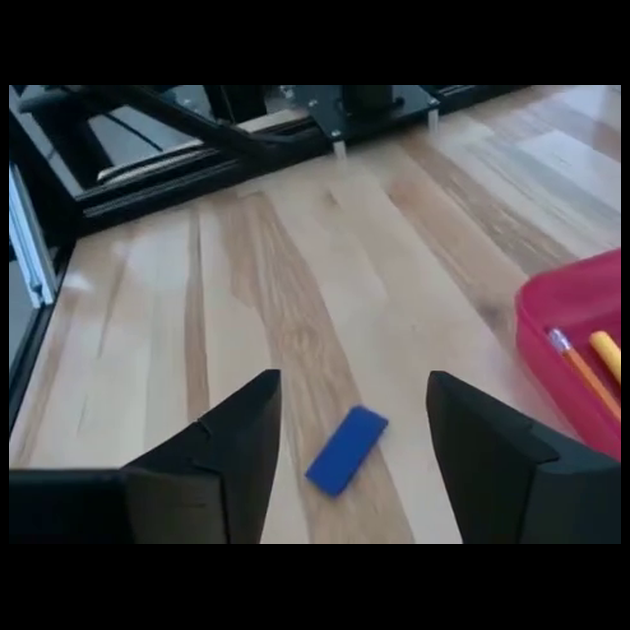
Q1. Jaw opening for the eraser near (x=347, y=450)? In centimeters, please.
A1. about 2.3 centimeters

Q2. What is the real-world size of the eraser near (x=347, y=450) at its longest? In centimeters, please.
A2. about 5.1 centimeters

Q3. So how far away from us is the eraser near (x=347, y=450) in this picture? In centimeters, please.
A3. about 21.8 centimeters

